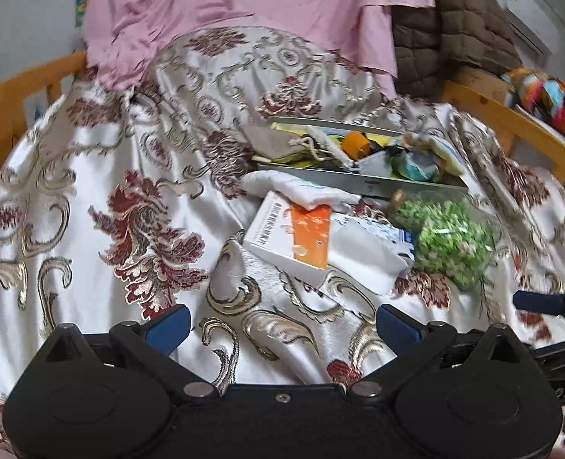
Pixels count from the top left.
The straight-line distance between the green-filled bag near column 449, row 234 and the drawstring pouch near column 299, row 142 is 25.5 centimetres.
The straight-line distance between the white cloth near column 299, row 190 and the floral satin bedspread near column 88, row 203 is 21.3 centimetres.
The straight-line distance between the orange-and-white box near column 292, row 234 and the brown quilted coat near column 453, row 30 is 83.8 centimetres.
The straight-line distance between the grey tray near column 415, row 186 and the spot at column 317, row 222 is 19.1 centimetres.
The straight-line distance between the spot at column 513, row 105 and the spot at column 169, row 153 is 86.3 centimetres.
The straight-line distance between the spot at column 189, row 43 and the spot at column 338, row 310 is 74.6 centimetres.
